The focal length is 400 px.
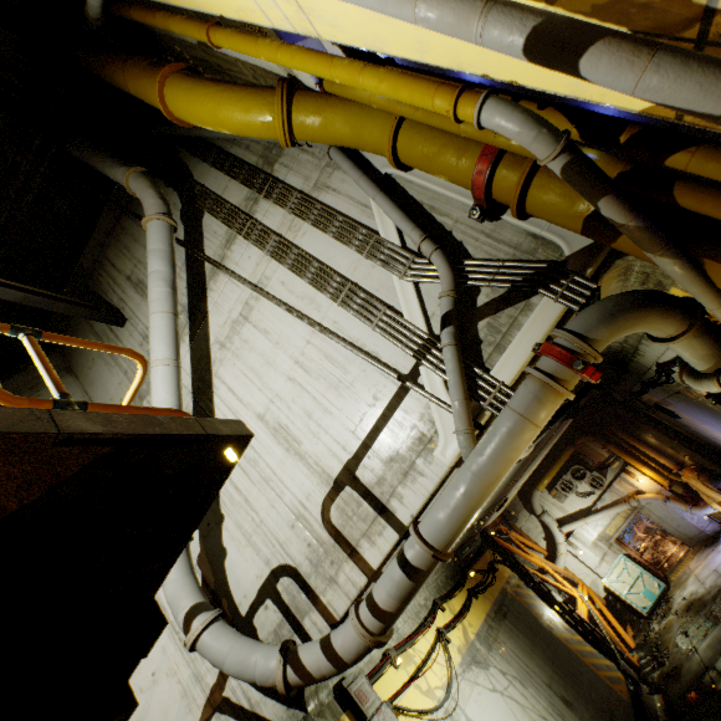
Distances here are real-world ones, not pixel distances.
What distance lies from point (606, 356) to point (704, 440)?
737cm

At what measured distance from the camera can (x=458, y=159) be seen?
17.6ft

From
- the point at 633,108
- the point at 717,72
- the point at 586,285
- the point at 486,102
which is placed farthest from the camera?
the point at 586,285

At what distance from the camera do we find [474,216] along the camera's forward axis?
18.1 ft

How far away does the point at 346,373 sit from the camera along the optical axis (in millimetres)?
6677

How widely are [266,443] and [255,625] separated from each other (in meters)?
3.07

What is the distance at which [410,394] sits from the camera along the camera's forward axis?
6039 millimetres

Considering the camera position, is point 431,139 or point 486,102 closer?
point 486,102

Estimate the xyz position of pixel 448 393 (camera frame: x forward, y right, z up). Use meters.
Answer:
(5.66, 1.26, -0.47)

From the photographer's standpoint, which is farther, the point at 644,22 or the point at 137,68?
the point at 137,68

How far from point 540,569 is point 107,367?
21508 mm

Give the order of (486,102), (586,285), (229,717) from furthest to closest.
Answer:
(229,717) → (586,285) → (486,102)

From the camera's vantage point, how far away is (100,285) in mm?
11081

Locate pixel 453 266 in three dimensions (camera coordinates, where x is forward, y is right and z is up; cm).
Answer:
(572, 133, 134)

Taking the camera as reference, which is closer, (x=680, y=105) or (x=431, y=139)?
(x=680, y=105)

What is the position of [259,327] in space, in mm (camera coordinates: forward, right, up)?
(7849, -1979, 640)

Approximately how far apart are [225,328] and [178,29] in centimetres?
494

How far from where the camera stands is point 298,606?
20.9ft

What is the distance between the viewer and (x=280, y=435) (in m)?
7.14

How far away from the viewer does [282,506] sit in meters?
6.85

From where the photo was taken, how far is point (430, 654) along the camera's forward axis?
853 cm

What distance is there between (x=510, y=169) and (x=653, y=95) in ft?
9.44

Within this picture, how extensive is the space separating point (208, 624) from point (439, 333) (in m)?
5.58
